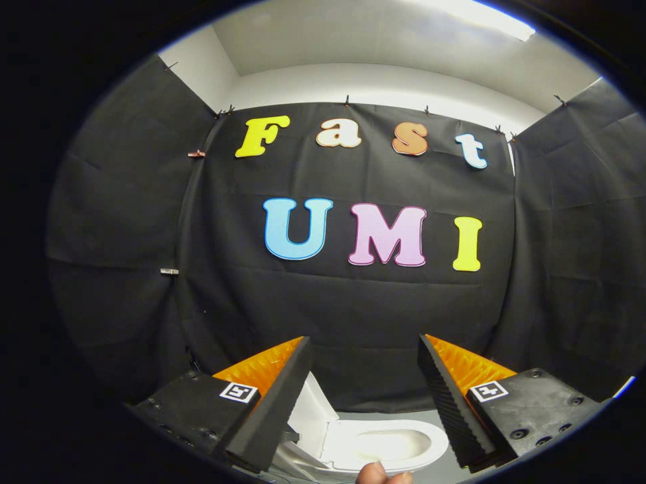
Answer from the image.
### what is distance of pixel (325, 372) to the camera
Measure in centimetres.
89.4

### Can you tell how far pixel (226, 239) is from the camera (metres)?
0.980

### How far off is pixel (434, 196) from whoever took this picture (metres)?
0.938

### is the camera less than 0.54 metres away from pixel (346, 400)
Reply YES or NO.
NO

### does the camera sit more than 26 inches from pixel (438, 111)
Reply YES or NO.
YES

